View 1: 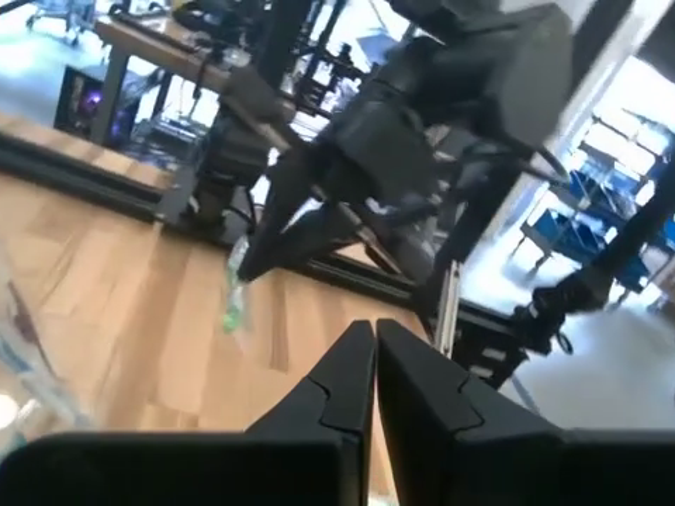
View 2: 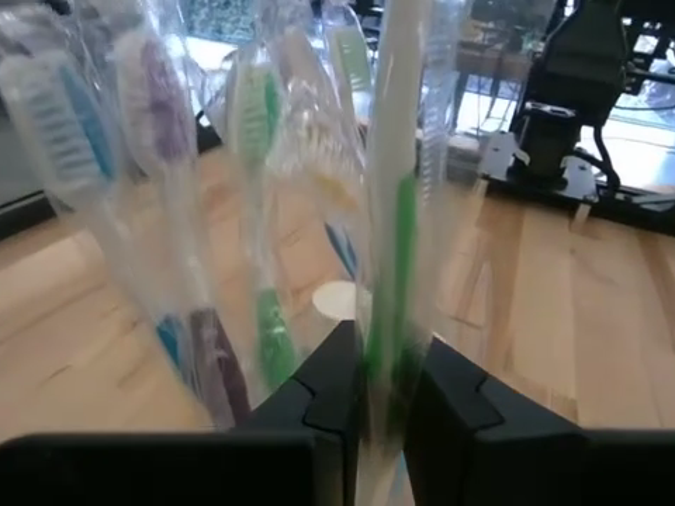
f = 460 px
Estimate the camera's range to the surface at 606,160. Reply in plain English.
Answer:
From where the picture was taken, the surface at 606,160 is about 1.6 feet away.
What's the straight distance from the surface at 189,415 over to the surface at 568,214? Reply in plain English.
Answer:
The straight-line distance between the surface at 189,415 and the surface at 568,214 is 1.4 feet.
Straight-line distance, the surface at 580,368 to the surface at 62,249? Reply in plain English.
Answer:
distance from the surface at 580,368 to the surface at 62,249 is roughly 1.2 feet
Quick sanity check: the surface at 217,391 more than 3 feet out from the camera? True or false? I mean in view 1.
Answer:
False
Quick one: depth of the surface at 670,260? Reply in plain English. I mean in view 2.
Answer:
The picture puts the surface at 670,260 at a depth of 1.4 feet.
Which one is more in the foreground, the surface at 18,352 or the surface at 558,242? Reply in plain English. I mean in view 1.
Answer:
Of the surface at 18,352 and the surface at 558,242, nearest the camera position is the surface at 18,352.
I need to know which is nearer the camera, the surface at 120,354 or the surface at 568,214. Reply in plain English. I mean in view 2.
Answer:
Between the surface at 120,354 and the surface at 568,214, the one that comes first in depth is the surface at 120,354.
